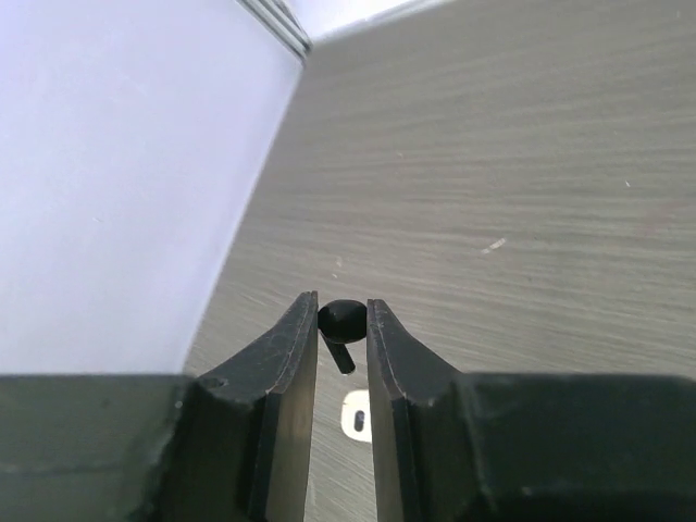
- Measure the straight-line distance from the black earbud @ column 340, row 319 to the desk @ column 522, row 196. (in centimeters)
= 29.7
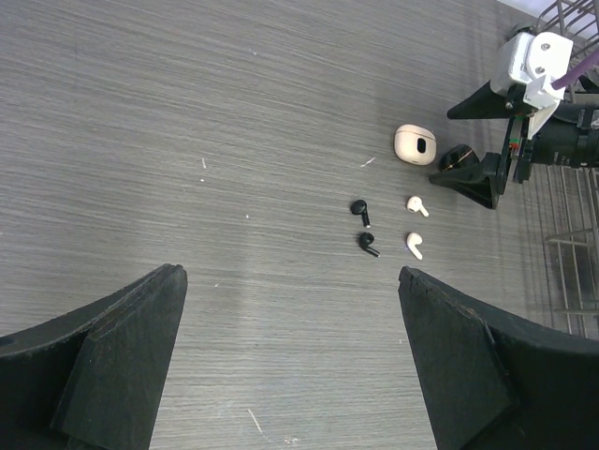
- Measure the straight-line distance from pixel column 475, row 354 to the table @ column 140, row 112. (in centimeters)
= 35.4
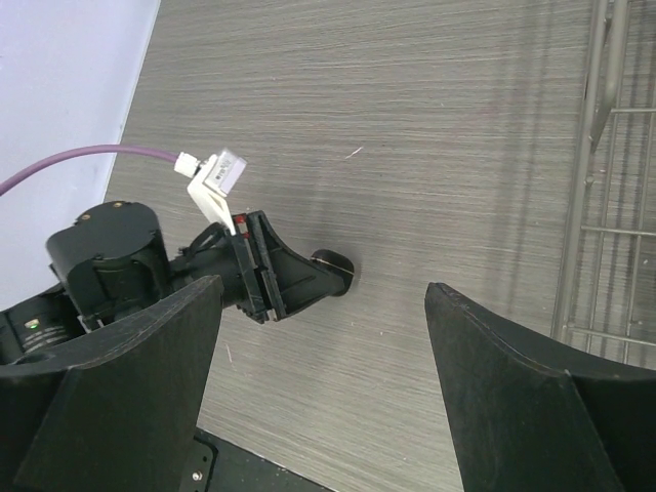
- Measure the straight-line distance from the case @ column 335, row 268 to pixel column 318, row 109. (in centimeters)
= 22.2
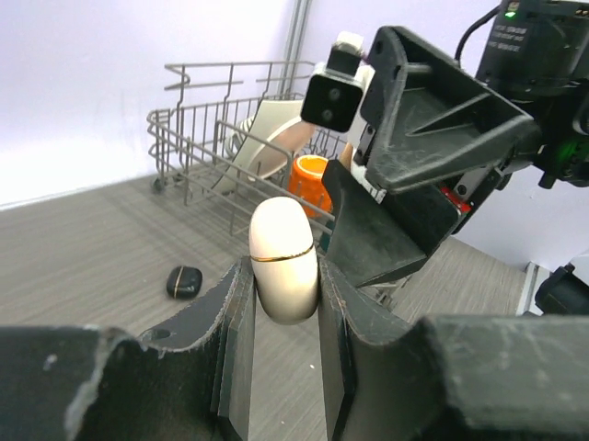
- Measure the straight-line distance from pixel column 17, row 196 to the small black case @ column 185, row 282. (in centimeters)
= 36.3
